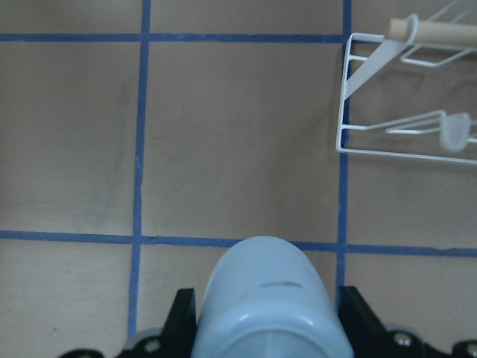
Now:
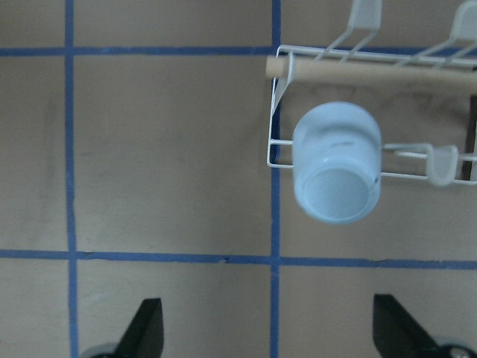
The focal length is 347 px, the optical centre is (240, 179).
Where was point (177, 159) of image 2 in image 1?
[246, 145]
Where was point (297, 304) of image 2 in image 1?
[365, 293]
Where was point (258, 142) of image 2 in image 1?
[326, 128]
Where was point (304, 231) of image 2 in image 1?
[372, 218]
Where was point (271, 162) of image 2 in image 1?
[341, 146]
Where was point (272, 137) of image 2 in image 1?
[343, 122]
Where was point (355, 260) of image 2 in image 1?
[424, 248]
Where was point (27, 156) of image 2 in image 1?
[96, 139]
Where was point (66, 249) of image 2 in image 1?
[131, 233]
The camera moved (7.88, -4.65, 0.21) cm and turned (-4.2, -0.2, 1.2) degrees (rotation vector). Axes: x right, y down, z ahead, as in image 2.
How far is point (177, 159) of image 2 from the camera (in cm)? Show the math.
Match in image 1: (246, 145)
Lens distortion: small
With the camera's turn undone = (246, 145) rotated by (4.2, 0.2, -1.2) degrees = (246, 119)
Shift in x = 246 − 177 = 69 px
Pixels from centre = 246 − 240 = 6 px
Depth = (focal length × move right − pixels from centre × move ahead) / shift = (347 × 7.88 − 6 × 0.21) / 69 = (2734.36 − 1.26) / 69 = 2733.1 / 69 = 39.6 cm
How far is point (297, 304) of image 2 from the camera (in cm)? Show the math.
Match in image 1: (365, 293)
Lens distortion: small
With the camera's turn undone = (365, 293) rotated by (4.2, 0.2, -1.2) degrees = (366, 263)
Shift in x = 366 − 297 = 69 px
Pixels from centre = 366 − 240 = 126 px
Depth = (focal length × move right − pixels from centre × move ahead) / shift = (347 × 7.88 − 126 × 0.21) / 69 = (2734.36 − 26.46) / 69 = 2707.9 / 69 = 39.2 cm
